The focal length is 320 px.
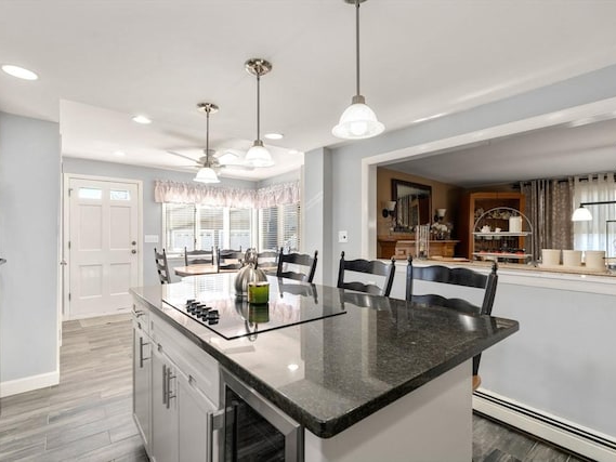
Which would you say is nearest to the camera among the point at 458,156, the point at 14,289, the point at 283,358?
the point at 283,358

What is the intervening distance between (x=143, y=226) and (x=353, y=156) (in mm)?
3653

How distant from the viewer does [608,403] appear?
1894mm

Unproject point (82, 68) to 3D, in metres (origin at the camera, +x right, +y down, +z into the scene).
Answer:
(-1.33, -0.96, 1.87)

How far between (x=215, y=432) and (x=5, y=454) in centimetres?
179

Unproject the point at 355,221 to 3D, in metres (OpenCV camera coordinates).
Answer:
(0.50, -0.10, 3.41)

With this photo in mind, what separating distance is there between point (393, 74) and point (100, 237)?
4.76 m

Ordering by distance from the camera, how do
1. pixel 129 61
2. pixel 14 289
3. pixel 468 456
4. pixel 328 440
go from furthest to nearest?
pixel 14 289, pixel 129 61, pixel 468 456, pixel 328 440

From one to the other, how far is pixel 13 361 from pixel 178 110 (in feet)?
7.80

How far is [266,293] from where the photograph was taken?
1484 millimetres

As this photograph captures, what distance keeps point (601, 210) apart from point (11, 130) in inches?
306

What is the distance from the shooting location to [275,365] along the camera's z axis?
821 mm

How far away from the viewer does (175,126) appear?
3283 mm

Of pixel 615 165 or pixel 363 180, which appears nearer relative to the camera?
pixel 363 180

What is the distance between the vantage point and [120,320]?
452 cm

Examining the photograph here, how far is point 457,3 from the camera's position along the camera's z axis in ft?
4.60

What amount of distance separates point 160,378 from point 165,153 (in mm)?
3642

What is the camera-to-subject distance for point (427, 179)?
5.66m

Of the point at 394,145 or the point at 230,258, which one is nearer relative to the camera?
the point at 394,145

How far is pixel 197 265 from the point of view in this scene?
183 inches

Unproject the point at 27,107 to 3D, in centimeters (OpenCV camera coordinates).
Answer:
(-212, -93, 238)

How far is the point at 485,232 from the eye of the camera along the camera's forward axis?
443 cm

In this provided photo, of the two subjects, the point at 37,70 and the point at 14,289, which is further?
the point at 14,289
